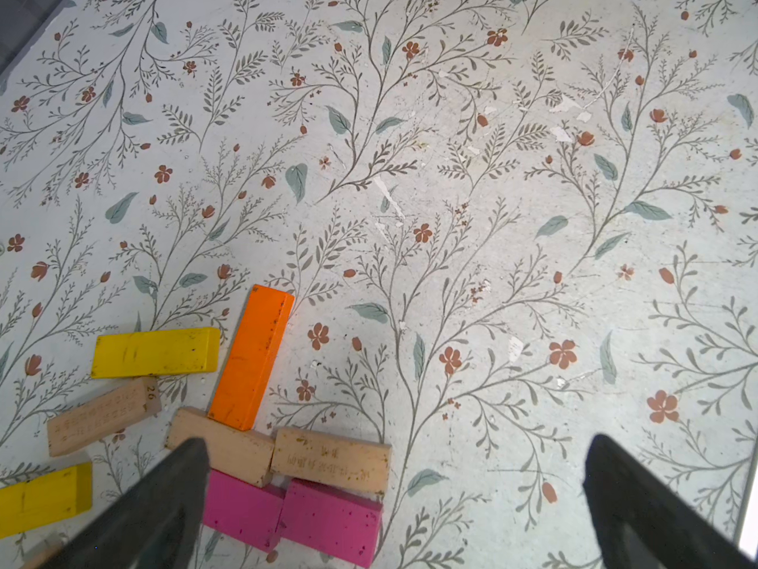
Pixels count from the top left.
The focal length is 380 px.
How wide does the orange block measure (millimetres)?
Answer: 33 mm
